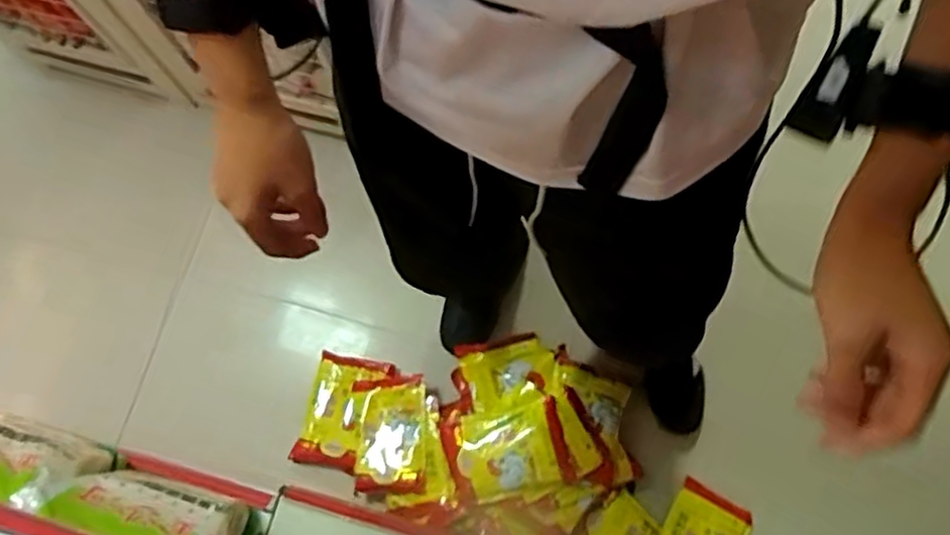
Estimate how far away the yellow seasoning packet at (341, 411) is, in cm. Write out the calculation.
Edge pixels: (360, 357), (325, 467)
Physical size: about 22.0 cm
Size in pixels = sqrt((360 - 325)^2 + (467 - 357)^2) = 115 px
Focal length: about 700 px
Depth = focal length * physical size / size in pixels = 700 * 22.0 / 115 = 133.9 cm
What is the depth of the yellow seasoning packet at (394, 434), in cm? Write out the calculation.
Edge pixels: (402, 377), (399, 493)
Physical size: about 21.3 cm
Size in pixels = sqrt((402 - 399)^2 + (493 - 377)^2) = 116 px
Depth = focal length * physical size / size in pixels = 700 * 21.3 / 116 = 128.5 cm
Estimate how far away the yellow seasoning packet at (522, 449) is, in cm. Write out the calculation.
Edge pixels: (455, 465), (562, 436)
Physical size: about 18.9 cm
Size in pixels = sqrt((562 - 455)^2 + (465 - 436)^2) = 111 px
Depth = focal length * physical size / size in pixels = 700 * 18.9 / 111 = 119.2 cm
